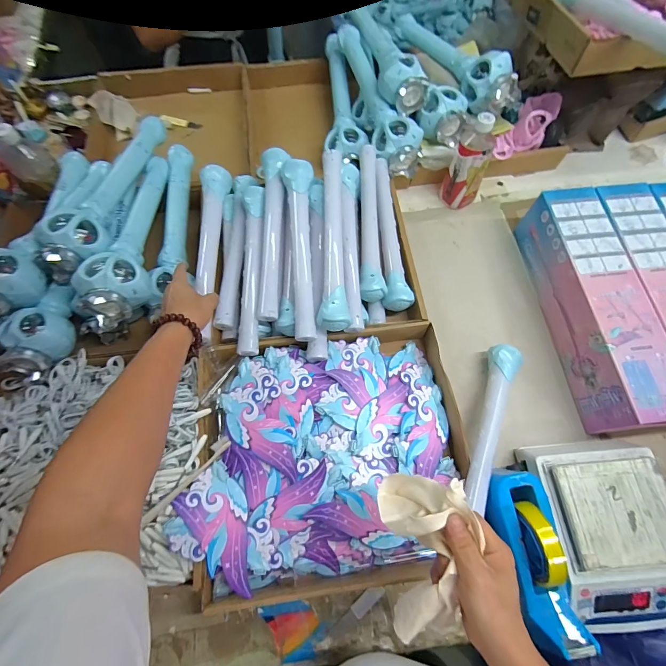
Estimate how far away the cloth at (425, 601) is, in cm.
35.7
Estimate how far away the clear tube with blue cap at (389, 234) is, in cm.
63.8
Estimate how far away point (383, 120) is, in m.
0.687
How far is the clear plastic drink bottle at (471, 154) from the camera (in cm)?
67.7
